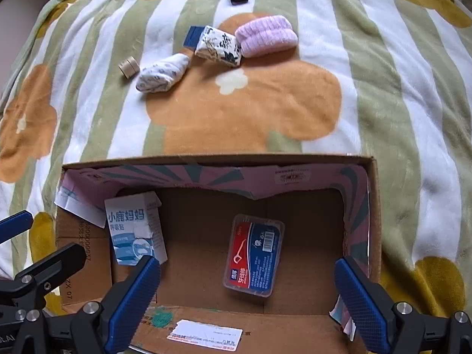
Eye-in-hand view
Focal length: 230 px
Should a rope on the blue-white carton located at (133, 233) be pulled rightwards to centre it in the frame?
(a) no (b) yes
b
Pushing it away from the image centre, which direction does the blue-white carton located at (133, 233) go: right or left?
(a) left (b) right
a
